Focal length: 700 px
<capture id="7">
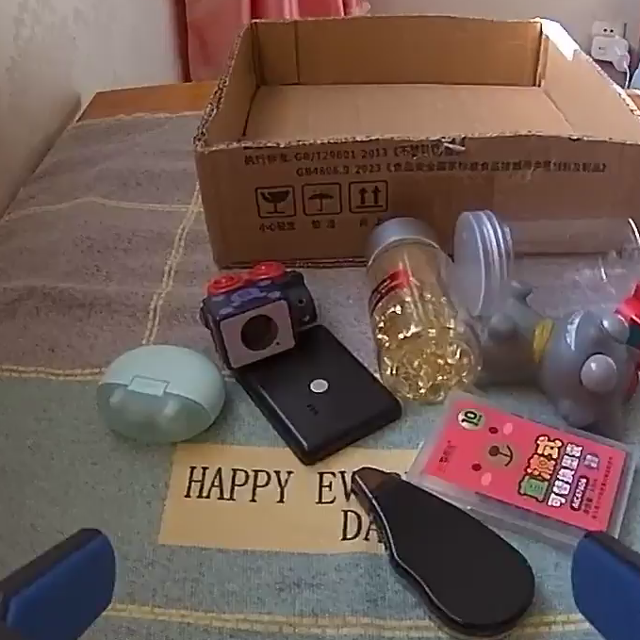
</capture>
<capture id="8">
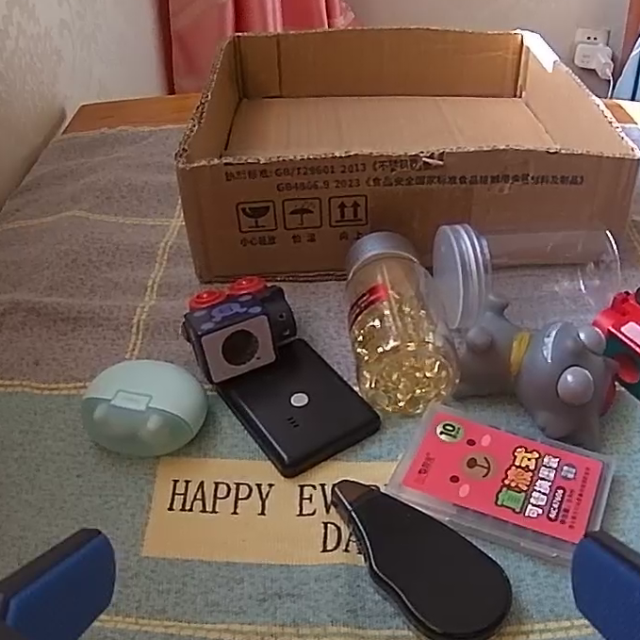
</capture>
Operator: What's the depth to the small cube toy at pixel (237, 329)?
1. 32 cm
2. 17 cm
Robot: 1
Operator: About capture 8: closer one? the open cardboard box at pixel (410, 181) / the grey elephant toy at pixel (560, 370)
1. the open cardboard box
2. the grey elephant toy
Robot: 2
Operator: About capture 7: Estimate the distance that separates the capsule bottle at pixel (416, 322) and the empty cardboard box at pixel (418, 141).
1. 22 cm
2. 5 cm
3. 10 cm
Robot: 3
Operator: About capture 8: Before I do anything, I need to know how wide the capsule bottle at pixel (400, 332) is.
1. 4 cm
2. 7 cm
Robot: 1
